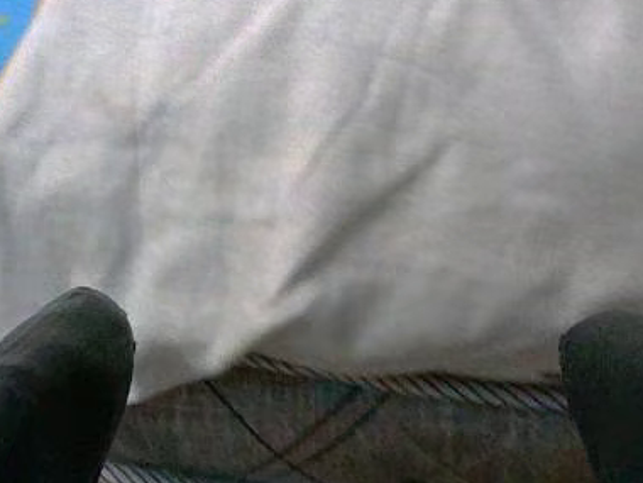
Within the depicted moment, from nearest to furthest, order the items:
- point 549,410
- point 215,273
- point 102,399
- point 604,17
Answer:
point 102,399 → point 604,17 → point 215,273 → point 549,410

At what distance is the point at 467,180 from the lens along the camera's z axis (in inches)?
6.49

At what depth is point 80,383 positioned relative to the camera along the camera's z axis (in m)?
0.080

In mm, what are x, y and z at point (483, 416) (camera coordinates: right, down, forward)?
(56, 61, 239)

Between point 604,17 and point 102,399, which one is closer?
point 102,399

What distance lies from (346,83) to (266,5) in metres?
0.029

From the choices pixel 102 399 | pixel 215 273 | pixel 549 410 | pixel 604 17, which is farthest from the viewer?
pixel 549 410

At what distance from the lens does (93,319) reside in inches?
3.57

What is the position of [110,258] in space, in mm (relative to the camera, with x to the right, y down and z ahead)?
(-60, 5, 195)

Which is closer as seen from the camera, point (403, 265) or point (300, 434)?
point (403, 265)

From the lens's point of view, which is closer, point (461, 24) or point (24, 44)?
point (461, 24)

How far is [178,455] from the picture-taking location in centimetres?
25.8

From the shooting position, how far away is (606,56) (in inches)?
6.15

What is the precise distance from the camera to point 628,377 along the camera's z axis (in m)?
0.086

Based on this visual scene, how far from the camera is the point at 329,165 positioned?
17.0cm

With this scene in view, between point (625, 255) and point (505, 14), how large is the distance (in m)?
0.062

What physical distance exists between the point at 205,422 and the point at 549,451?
0.123 m

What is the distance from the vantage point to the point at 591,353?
0.317 ft

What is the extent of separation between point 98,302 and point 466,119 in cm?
9.9

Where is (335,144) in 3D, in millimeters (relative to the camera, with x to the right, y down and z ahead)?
(3, -23, 169)

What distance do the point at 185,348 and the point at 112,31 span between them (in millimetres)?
89

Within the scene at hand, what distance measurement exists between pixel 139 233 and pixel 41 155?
1.43 inches

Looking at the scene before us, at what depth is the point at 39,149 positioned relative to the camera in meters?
0.193
